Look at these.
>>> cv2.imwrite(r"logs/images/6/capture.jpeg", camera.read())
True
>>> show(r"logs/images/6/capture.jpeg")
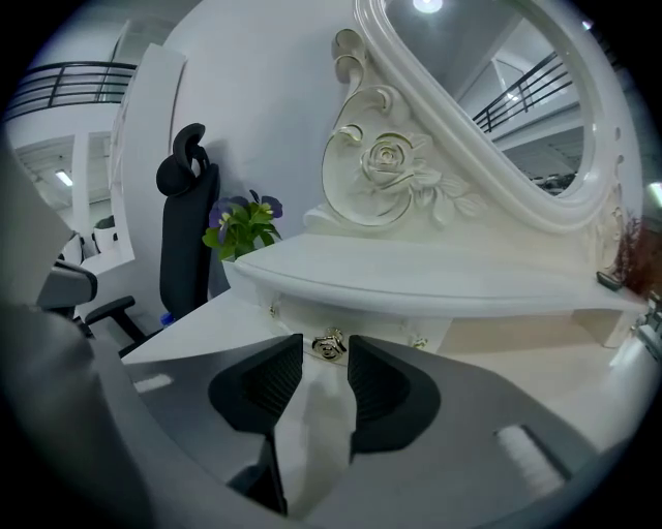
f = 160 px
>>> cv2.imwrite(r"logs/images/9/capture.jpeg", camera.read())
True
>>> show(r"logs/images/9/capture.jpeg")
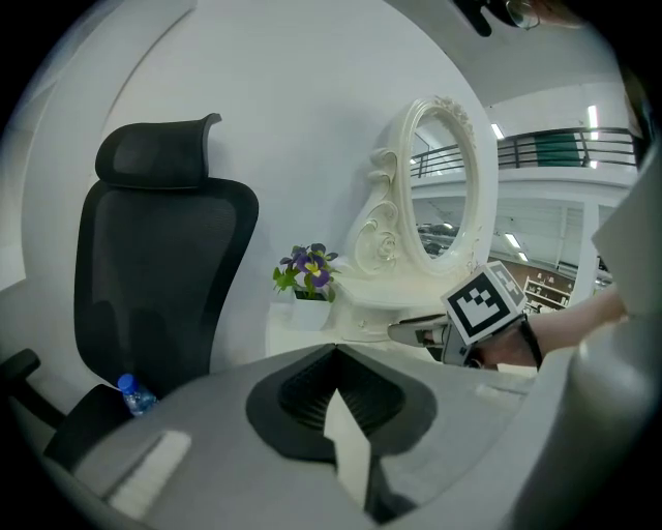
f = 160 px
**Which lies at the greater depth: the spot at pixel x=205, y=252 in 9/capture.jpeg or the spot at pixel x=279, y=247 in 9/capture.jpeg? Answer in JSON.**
{"value": "spot at pixel x=279, y=247 in 9/capture.jpeg"}

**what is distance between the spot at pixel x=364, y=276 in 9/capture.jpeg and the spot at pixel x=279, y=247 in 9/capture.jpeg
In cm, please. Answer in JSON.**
{"value_cm": 21.9}

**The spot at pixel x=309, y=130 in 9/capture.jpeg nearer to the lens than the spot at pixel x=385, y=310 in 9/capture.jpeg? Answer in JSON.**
{"value": false}

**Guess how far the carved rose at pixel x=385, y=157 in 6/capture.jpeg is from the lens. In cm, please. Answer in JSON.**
{"value_cm": 14.7}

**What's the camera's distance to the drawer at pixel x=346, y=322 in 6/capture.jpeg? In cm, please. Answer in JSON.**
{"value_cm": 10.7}

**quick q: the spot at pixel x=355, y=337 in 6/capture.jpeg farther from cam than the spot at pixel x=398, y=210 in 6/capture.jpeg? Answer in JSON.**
{"value": false}

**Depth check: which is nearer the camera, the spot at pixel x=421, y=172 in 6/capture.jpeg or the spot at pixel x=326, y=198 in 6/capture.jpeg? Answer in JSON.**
{"value": "spot at pixel x=421, y=172 in 6/capture.jpeg"}

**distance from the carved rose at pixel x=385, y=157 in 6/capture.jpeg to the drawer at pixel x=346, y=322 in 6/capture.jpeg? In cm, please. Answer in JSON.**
{"value_cm": 16.9}

